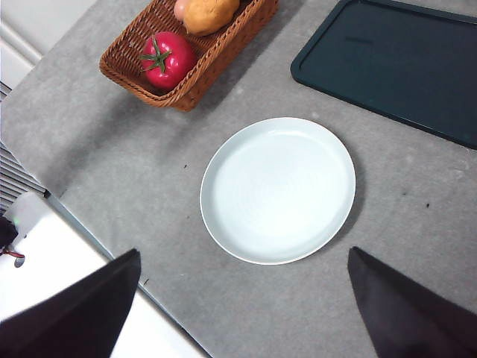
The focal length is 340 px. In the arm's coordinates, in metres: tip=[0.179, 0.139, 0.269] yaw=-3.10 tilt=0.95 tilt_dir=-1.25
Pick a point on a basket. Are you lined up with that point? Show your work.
Basket: at (197, 70)
Where the gripper would land if it went straight down: (337, 330)
Offset right in the picture ≈ -0.130 m
Offset up in the picture ≈ 0.314 m
Picture right, in the arm's axes = (cos(yaw), sin(yaw)) = (cos(-3.10), sin(-3.10)) = (-0.999, -0.042)
Picture up, in the arm's axes = (-sin(yaw), cos(yaw)) = (0.042, -0.999)
Move = offset right × picture right + offset up × picture up = -0.130 × (-0.999, -0.042) + 0.314 × (0.042, -0.999) = (0.143, -0.308) m
Target = tip + move = (0.179, 0.139) + (0.143, -0.308) = (0.322, -0.169) m
Length of the move = √(0.143² + (-0.308)²) = 0.340 m
Lined up (within 0.02 m)? 0.340 ≥ 0.02, so no
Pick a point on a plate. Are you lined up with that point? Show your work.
Plate: at (277, 190)
Where the gripper would land if it went straight down: (337, 330)
Offset right in the picture ≈ -0.048 m
Offset up in the picture ≈ 0.153 m
Picture right, in the arm's axes = (cos(yaw), sin(yaw)) = (cos(-3.10), sin(-3.10)) = (-0.999, -0.042)
Picture up, in the arm's axes = (-sin(yaw), cos(yaw)) = (0.042, -0.999)
Move = offset right × picture right + offset up × picture up = -0.048 × (-0.999, -0.042) + 0.153 × (0.042, -0.999) = (0.054, -0.151) m
Target = tip + move = (0.179, 0.139) + (0.054, -0.151) = (0.233, -0.012) m
Length of the move = √(0.054² + (-0.151)²) = 0.160 m
Lined up (within 0.02 m)? 0.160 ≥ 0.02, so no
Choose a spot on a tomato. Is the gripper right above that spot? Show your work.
Tomato: at (167, 60)
Where the gripper would land if it went straight down: (337, 330)
Offset right in the picture ≈ -0.183 m
Offset up in the picture ≈ 0.356 m
Picture right, in the arm's axes = (cos(yaw), sin(yaw)) = (cos(-3.10), sin(-3.10)) = (-0.999, -0.042)
Picture up, in the arm's axes = (-sin(yaw), cos(yaw)) = (0.042, -0.999)
Move = offset right × picture right + offset up × picture up = -0.183 × (-0.999, -0.042) + 0.356 × (0.042, -0.999) = (0.198, -0.348) m
Target = tip + move = (0.179, 0.139) + (0.198, -0.348) = (0.377, -0.209) m
Length of the move = √(0.198² + (-0.348)²) = 0.400 m
Lined up (within 0.02 m)? 0.400 ≥ 0.02, so no
